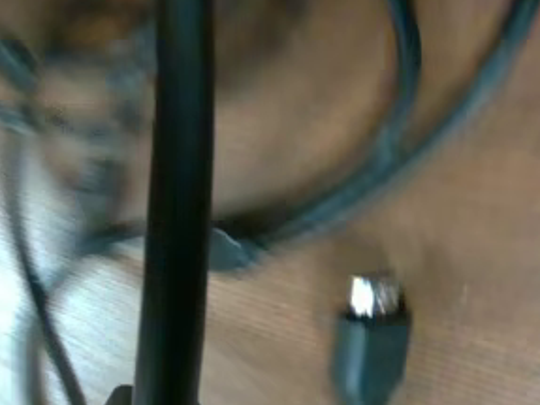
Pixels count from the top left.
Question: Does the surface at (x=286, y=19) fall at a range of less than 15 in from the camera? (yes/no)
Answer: yes

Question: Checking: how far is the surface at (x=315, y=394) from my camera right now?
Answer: 193 mm

